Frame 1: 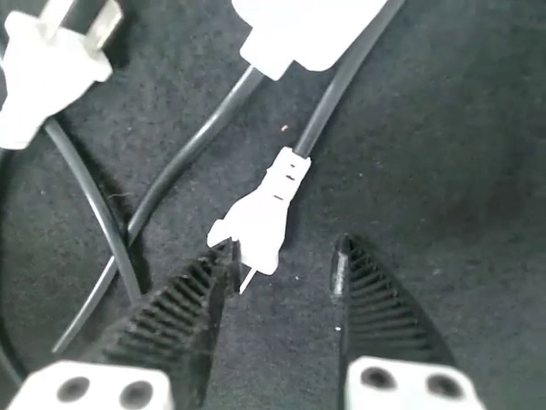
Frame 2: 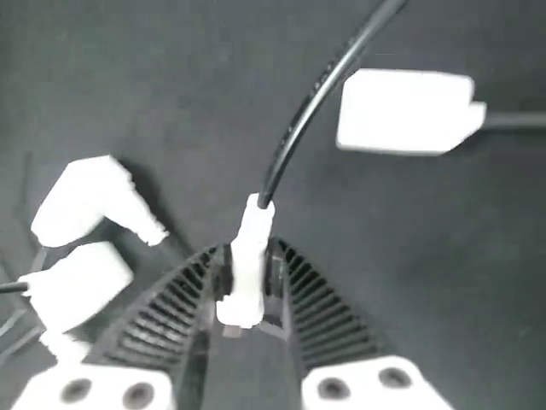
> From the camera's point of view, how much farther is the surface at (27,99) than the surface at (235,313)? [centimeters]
11.7 cm
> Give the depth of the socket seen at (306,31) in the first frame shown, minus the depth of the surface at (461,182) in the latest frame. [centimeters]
-8.0 cm
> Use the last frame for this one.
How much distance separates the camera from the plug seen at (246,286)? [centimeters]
12.5 cm
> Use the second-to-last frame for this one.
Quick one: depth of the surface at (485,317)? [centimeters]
14.0 cm
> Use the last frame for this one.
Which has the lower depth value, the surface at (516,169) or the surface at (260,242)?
the surface at (260,242)
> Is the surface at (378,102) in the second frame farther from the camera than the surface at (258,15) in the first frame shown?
yes
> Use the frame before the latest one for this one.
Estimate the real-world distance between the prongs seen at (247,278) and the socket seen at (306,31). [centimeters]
8.3 cm
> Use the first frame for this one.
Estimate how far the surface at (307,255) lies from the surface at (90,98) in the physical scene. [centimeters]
8.6 cm
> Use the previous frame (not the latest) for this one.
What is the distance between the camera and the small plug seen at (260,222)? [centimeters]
12.3 cm
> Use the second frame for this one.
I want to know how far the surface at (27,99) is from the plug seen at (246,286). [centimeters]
20.6 cm
